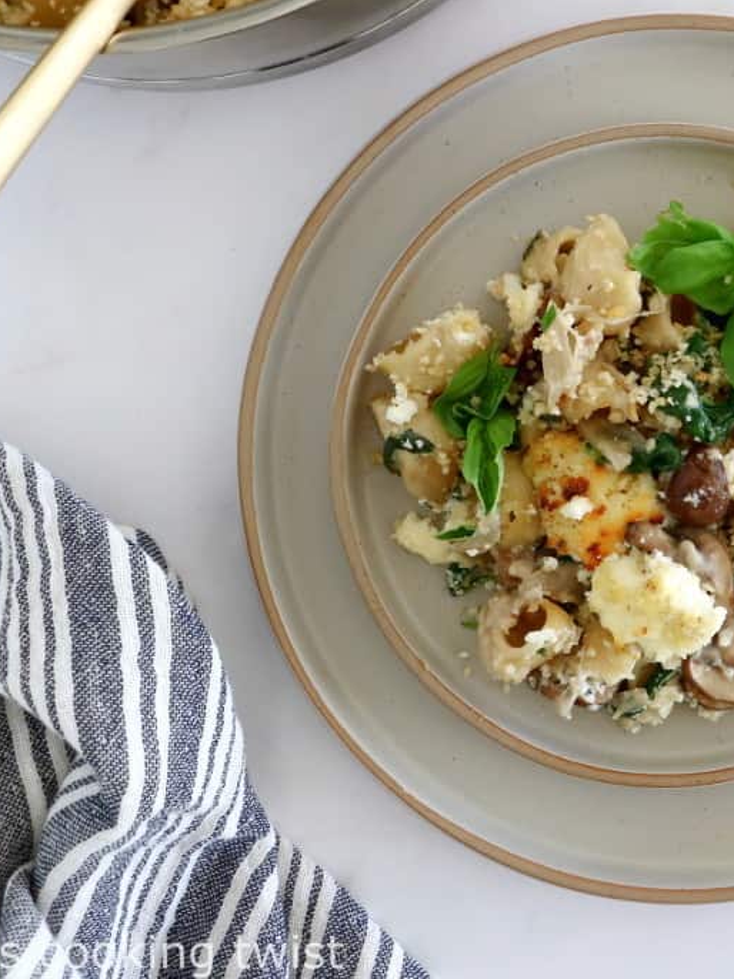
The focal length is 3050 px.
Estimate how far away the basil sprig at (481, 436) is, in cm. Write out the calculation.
Endpoints: (486, 346), (486, 514)
Actual size ~ 4.4 cm
Size in the image = 514 - 346 = 168 px
Depth = focal length * actual size / size in the image = 3050 * 4.4 / 168 = 79.9 cm
